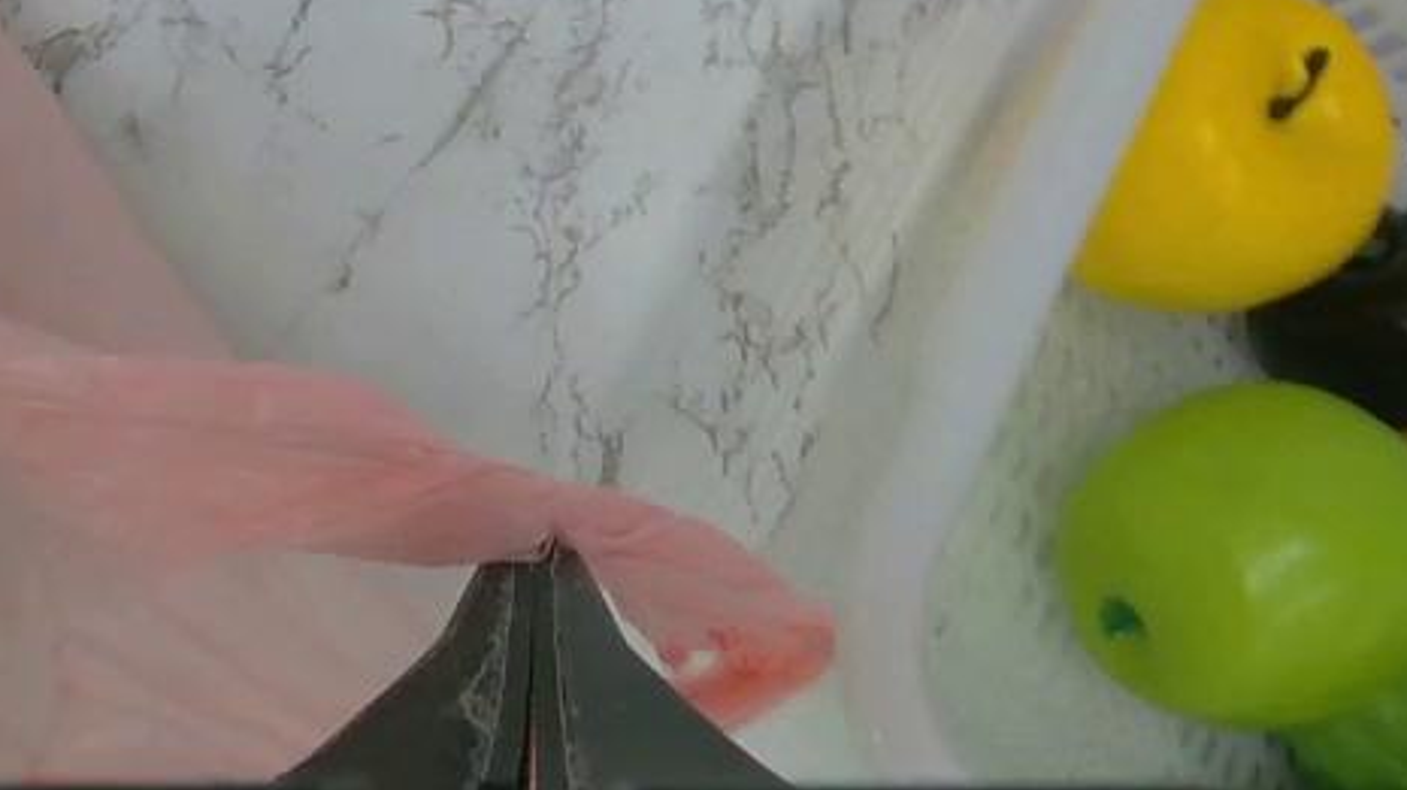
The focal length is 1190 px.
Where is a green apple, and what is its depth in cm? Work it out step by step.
Pixel: (1263, 552)
Endpoints: (1132, 689), (1391, 430)
Size in pixels = √((1391 - 1132)² + (689 - 430)²) = 366 px
Physical size ≈ 8.0 cm
Distance = focal length × physical size / size in pixels = 1190 × 8.0 / 366 = 26.0 cm
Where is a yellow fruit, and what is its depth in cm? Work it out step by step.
Pixel: (1251, 189)
Endpoints: (1189, 309), (1335, 17)
Size in pixels = √((1335 - 1189)² + (309 - 17)²) = 326 px
Physical size ≈ 7.2 cm
Distance = focal length × physical size / size in pixels = 1190 × 7.2 / 326 = 26.3 cm
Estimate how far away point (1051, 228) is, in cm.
19.5
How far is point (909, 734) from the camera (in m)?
0.17
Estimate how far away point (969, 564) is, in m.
0.31
